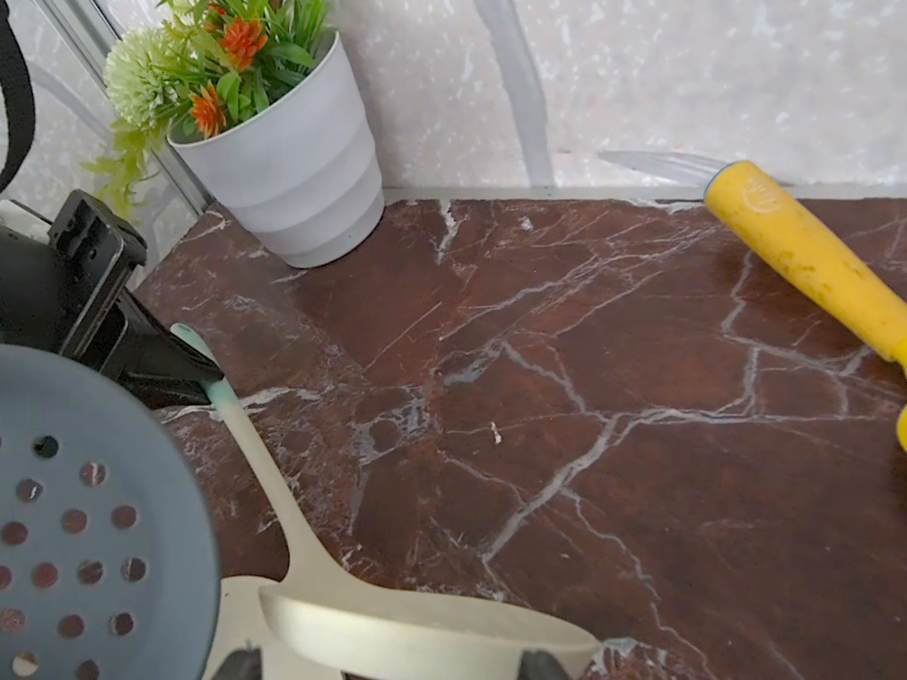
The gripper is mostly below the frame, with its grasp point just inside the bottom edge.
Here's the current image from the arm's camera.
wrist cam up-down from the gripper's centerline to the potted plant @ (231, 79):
5 cm up.
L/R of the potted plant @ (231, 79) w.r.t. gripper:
Left.
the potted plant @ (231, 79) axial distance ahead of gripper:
30 cm.
